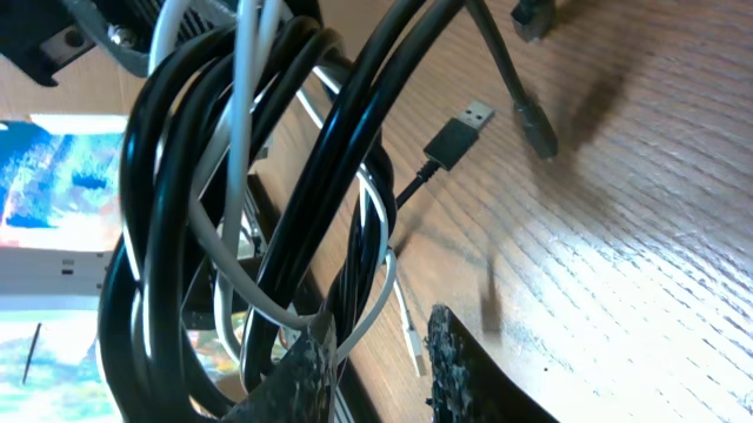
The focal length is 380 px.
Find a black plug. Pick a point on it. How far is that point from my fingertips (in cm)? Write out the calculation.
Where the fingertips would meet: at (372, 350), depth ≈ 9.5 cm
Black plug: at (532, 27), depth ≈ 15.7 cm
Ahead = object depth - fingertip depth = 15.7 - 9.5 = 6.2 cm
Right of the fingertips ≈ 6.6 cm
Down from the fingertips ≈ -11.1 cm
Total distance = √(ahead² + right² + down²) = √(6.2² + 6.6² + (-11.1)²) = 14.3 cm
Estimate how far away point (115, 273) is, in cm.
8.3
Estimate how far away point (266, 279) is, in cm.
9.7
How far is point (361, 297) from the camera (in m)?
0.130
